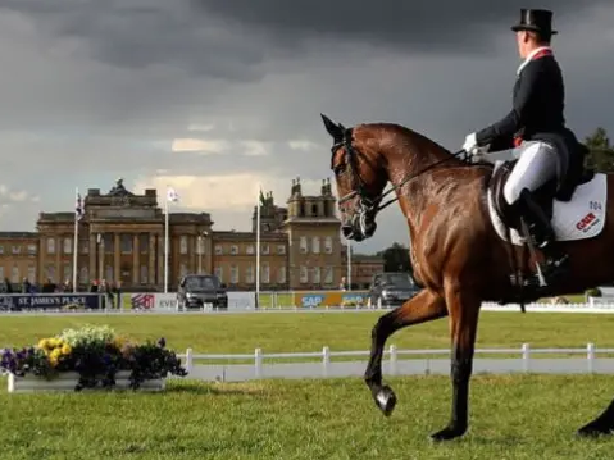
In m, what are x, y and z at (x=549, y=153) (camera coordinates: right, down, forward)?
(2.01, -0.64, 8.52)

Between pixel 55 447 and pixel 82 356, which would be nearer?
pixel 55 447

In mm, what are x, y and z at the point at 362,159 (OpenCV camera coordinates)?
(519, -664, 9723)

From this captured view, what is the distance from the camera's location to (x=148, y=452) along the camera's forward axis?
26.8 feet

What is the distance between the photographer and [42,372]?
41.8 feet

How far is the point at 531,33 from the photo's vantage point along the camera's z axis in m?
8.75

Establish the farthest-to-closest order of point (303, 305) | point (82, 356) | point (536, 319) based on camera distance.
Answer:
1. point (303, 305)
2. point (536, 319)
3. point (82, 356)

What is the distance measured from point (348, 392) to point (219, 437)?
4.28 meters

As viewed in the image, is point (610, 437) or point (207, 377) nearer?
point (610, 437)

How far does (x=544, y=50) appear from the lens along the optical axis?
870 cm

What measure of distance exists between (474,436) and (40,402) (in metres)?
5.08

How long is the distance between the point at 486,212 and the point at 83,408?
5.11 metres

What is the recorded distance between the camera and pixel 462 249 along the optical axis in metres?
8.55

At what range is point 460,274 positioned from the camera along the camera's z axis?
8502 mm

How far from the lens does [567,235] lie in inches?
335

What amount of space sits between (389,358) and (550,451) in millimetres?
10536

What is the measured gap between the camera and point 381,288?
6117 cm

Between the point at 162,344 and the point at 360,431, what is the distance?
4.89 metres

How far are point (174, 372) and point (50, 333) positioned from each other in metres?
19.6

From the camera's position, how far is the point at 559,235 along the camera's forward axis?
851 centimetres

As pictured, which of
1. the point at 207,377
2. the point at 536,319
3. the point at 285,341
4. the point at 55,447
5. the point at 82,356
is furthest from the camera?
the point at 536,319

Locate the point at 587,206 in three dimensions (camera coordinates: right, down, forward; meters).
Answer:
(2.33, -0.19, 8.53)

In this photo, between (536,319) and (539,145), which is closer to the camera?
(539,145)
